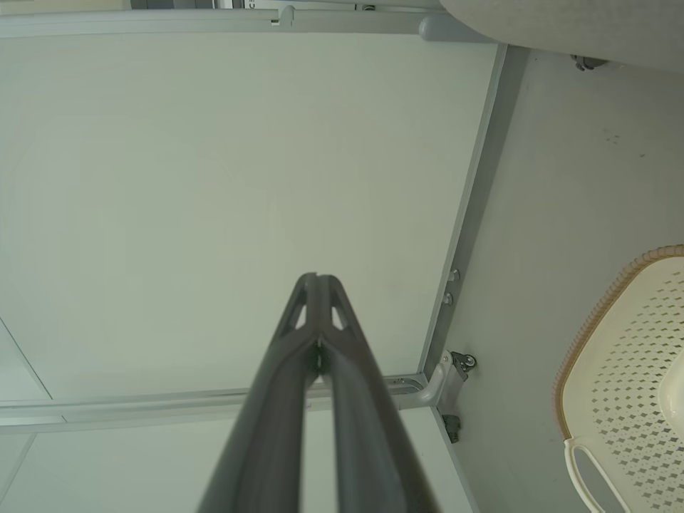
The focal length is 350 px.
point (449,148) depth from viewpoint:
78.7 cm.
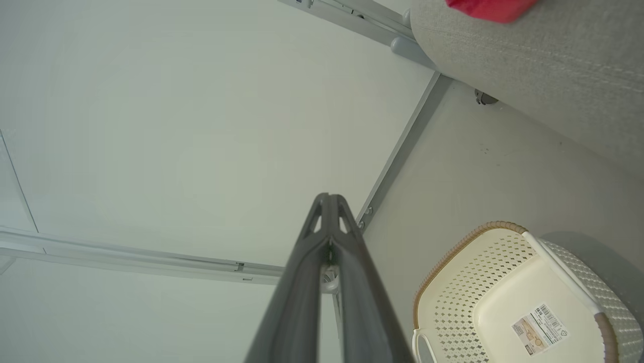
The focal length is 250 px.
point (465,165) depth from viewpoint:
64.1 cm.
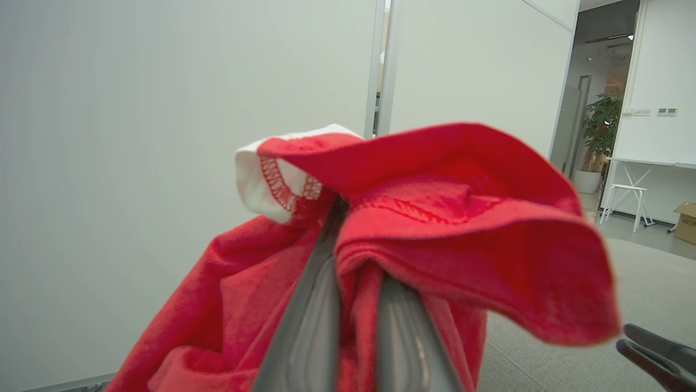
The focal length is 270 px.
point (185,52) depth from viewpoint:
53.7 cm.
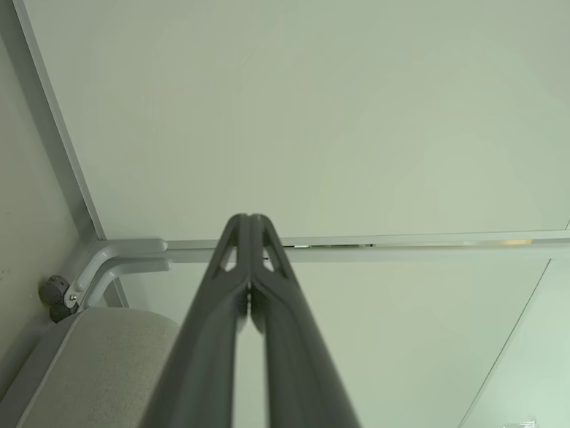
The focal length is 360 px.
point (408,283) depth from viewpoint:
104.0 cm.
